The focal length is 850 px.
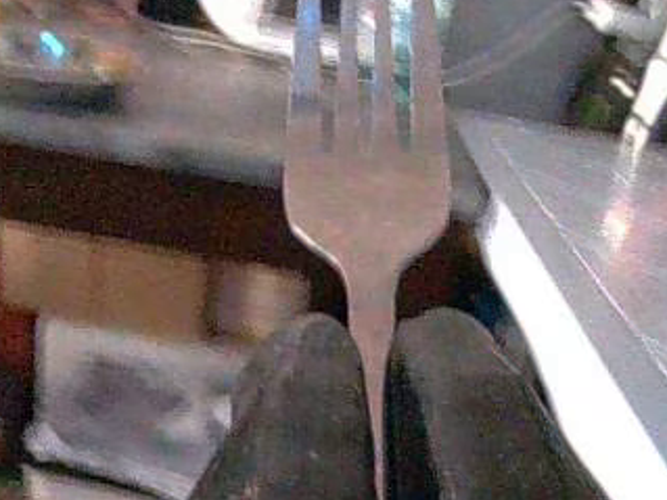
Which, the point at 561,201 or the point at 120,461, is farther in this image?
the point at 120,461

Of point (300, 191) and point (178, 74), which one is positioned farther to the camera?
point (178, 74)

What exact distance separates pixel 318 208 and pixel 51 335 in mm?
1171

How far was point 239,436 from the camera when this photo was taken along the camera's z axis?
7.2 cm

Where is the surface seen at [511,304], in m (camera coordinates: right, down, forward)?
(0.114, 0.035, 0.551)

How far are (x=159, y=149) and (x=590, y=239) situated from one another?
1.024 ft

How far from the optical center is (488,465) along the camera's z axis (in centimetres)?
6.5

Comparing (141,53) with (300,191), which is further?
(141,53)

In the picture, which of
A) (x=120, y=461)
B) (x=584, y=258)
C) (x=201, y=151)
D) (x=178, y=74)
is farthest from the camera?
(x=120, y=461)

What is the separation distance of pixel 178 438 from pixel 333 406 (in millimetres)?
1020

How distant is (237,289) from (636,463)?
935mm

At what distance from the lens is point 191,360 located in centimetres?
119.2

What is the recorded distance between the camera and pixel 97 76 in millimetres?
703

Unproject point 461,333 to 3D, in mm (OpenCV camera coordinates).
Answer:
(13, 9, 89)

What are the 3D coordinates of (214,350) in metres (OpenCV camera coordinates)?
(-0.171, 0.144, 1.210)

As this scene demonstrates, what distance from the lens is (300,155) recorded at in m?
0.126

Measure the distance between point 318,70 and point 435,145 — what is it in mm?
25

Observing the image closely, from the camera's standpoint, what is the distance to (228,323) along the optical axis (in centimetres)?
124.8

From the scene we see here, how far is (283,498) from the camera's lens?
6.2 centimetres

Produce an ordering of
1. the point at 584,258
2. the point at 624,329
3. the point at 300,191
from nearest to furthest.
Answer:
the point at 300,191 < the point at 624,329 < the point at 584,258

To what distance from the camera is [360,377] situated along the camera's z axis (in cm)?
8.2

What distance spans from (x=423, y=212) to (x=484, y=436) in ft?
0.181

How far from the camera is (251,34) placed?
3.226ft
